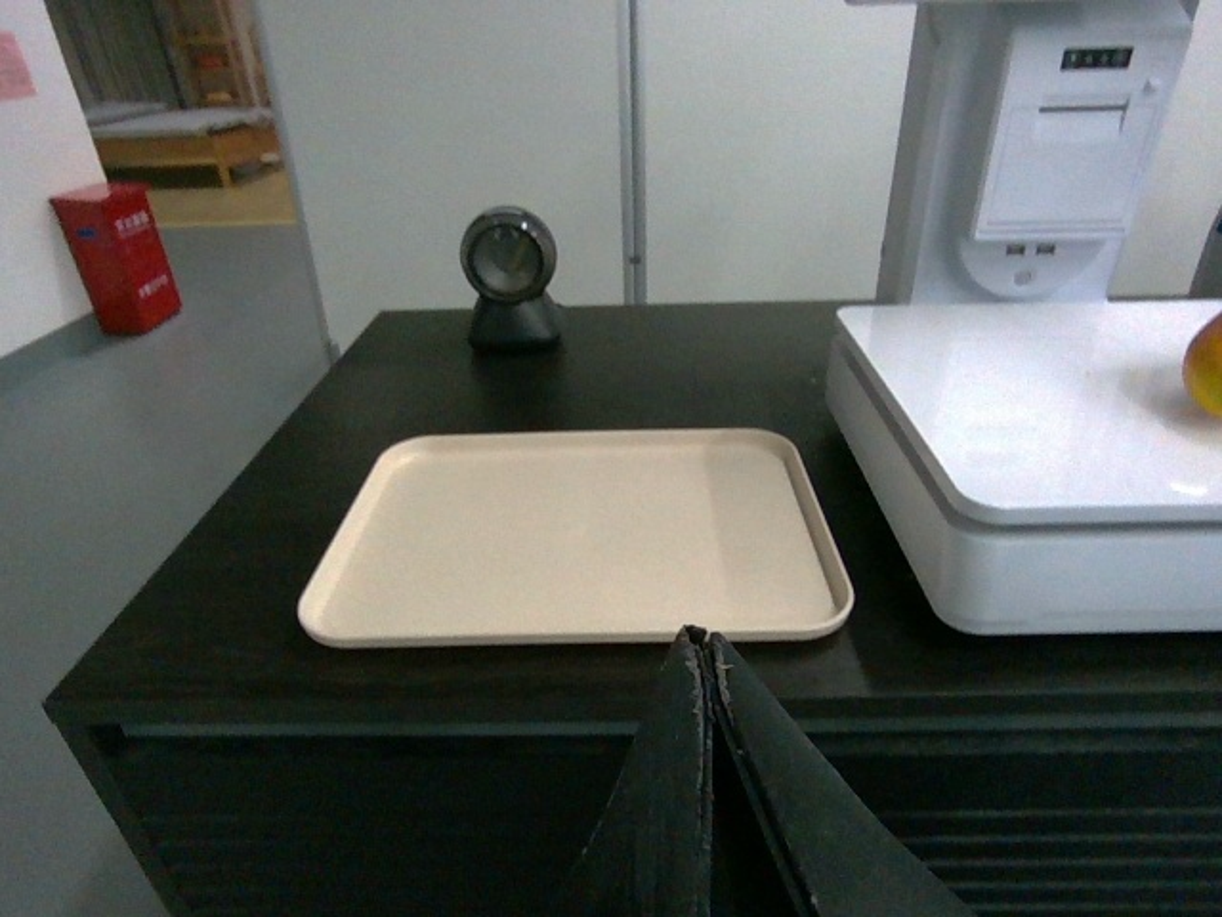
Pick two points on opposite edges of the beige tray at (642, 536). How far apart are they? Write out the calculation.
Real size ≈ 30.4 cm
Endpoints: (333, 542), (830, 533)
Size in pixels = √((830 − 333)² + (542 − 533)²) = 497 px
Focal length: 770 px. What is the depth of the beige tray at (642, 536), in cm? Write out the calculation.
Depth = focal length × real size ÷ size in pixels = 770 × 30.4 ÷ 497 = 47.1 cm
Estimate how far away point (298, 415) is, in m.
0.657
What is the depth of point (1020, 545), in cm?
35.4
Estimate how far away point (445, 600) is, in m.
0.437
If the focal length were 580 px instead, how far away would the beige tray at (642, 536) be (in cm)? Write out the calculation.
Depth = focal length × real size ÷ size in pixels = 580 × 30.4 ÷ 497 = 35.5 cm
